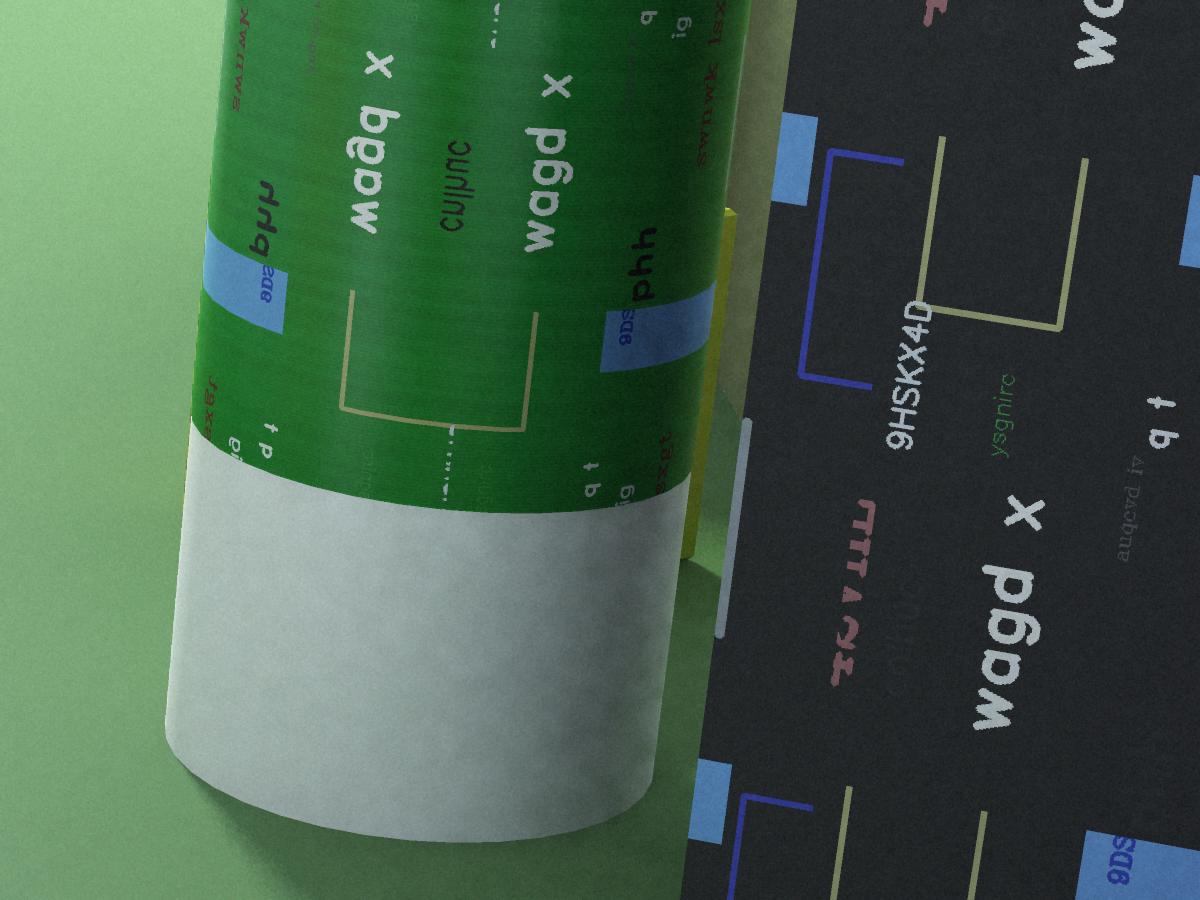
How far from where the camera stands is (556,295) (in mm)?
401

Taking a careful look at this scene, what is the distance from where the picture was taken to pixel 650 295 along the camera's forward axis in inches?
16.07

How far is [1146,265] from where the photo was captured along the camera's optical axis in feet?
1.131

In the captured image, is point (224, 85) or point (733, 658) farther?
point (224, 85)

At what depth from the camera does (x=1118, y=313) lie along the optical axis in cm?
34.6

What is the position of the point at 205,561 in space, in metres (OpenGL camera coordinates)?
(-0.046, -0.013, -0.423)

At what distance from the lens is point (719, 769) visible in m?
0.367

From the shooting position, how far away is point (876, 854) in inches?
14.39

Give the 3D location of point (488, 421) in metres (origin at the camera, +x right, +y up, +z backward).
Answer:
(-0.012, 0.003, -0.403)

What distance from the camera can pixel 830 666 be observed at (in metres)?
0.362

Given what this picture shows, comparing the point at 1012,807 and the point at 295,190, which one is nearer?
the point at 1012,807

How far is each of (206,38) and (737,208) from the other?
287 mm

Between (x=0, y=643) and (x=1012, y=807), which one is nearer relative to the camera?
(x=1012, y=807)

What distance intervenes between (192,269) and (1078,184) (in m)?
0.336

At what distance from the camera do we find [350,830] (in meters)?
0.417

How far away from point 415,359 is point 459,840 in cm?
5.8

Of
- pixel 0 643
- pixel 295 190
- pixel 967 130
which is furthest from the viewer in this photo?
pixel 0 643

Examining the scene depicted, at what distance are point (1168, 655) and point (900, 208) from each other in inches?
2.01

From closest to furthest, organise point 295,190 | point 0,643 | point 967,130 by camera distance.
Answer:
point 967,130
point 295,190
point 0,643

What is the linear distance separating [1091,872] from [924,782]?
0.019m

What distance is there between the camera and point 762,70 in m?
0.605

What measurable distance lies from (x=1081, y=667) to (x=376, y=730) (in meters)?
0.093

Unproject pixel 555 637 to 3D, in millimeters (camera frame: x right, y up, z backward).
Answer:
(-5, -21, -415)
